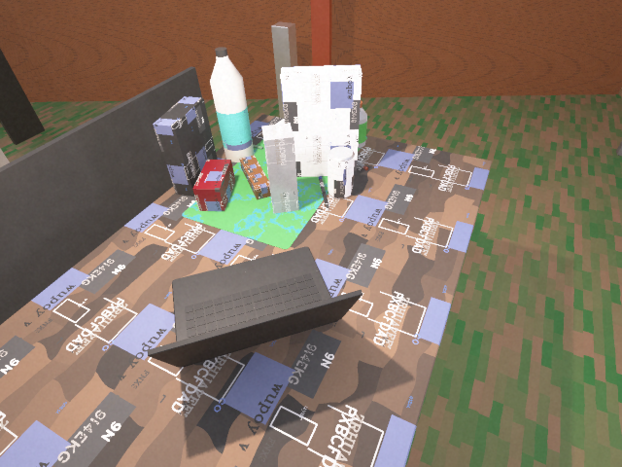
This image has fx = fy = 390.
(1) Which one is less deep in the scene, point <365, 119> or point <187, 256>?
Solution: point <187, 256>
(2) Which one is less deep in the scene, point <317, 63> or the can at <340, 172>?
Solution: can at <340, 172>
(3) Which one is less deep in the scene, the box at <256, 177> or point <223, 342>?
Solution: point <223, 342>
(4) Which one is less deep in the scene, point <429, 199> or point <399, 362>?
Solution: point <399, 362>
(5) For this image, determine the depth of point <322, 135>. Use cm. Number only.
Solution: 101.4
(6) How far do you reckon the can at <340, 172> is from the box at <256, 177>, in cm? Number only.
Solution: 23.8
